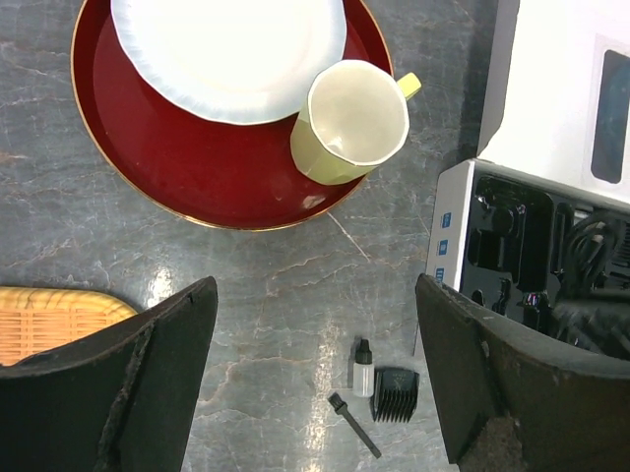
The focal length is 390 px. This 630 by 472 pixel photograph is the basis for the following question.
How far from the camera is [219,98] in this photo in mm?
341

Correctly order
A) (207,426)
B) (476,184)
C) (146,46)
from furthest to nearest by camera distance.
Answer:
(476,184)
(207,426)
(146,46)

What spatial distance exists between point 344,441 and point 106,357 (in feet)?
1.19

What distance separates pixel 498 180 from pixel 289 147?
21.9 centimetres

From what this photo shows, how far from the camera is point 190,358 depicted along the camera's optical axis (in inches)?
4.64

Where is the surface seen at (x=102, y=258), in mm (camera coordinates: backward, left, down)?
(-343, 195, 19)

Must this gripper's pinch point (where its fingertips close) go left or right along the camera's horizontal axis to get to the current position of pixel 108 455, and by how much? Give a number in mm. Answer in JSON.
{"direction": "left", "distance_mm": 39}

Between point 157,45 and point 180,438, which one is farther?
point 157,45

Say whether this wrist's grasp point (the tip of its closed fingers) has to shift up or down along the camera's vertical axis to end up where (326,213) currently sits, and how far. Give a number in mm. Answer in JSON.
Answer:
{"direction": "up", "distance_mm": 43}

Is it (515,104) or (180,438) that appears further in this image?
(515,104)

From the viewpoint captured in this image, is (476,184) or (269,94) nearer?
(269,94)

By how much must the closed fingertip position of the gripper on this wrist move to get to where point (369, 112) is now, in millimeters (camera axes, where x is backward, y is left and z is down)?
(-171, -42, -122)

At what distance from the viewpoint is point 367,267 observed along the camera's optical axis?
15.99 inches

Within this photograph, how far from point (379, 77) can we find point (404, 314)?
0.786 ft

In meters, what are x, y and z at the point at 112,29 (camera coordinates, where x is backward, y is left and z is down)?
(-0.358, 0.195, -0.195)

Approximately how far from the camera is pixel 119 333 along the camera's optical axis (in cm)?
9.0

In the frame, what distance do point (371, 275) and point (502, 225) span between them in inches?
6.03

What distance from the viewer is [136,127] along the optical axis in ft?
1.17

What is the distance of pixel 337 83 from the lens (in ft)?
0.99

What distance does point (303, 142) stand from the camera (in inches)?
12.27

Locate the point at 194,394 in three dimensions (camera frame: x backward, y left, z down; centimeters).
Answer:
(-12.3, 4.0, 5.0)

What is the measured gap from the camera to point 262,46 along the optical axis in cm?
37.1

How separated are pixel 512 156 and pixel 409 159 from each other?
4.12 inches

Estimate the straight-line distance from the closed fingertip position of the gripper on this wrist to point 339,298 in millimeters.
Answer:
251

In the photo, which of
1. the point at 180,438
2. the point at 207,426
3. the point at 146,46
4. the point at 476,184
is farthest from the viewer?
the point at 476,184

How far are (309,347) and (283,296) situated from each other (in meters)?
0.06

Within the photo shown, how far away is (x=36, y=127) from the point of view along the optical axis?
0.34 meters
